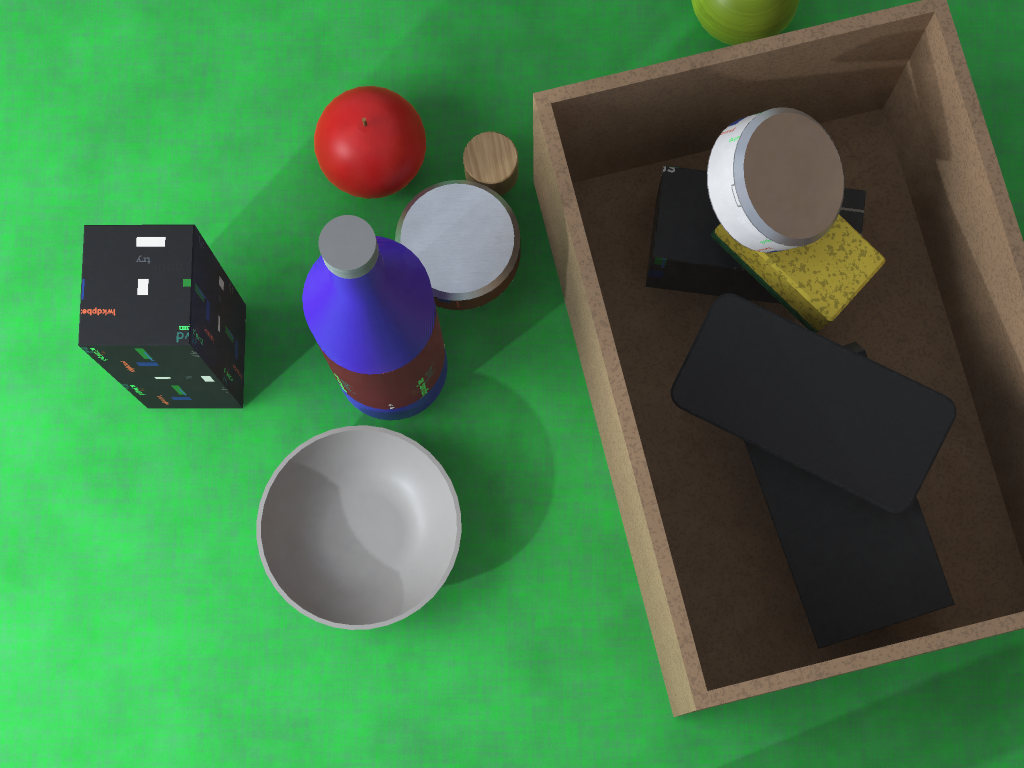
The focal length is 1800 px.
Measure the spot at pixel (989, 398) to the bottle at pixel (375, 320), straight line. Reply in plain English.
The spot at pixel (989, 398) and the bottle at pixel (375, 320) are 43cm apart.
Measure the box at pixel (162, 316) to the can at pixel (775, 180), straight line. Reply in plain English.
The box at pixel (162, 316) and the can at pixel (775, 180) are 37cm apart.
Measure the spot at pixel (934, 156) to the cylinder at pixel (491, 161), straight line. Reply in plain English.
The spot at pixel (934, 156) and the cylinder at pixel (491, 161) are 29cm apart.
Measure the spot at pixel (988, 66) to the spot at pixel (89, 228), straight line. Reply in plain English.
The spot at pixel (988, 66) and the spot at pixel (89, 228) are 64cm apart.
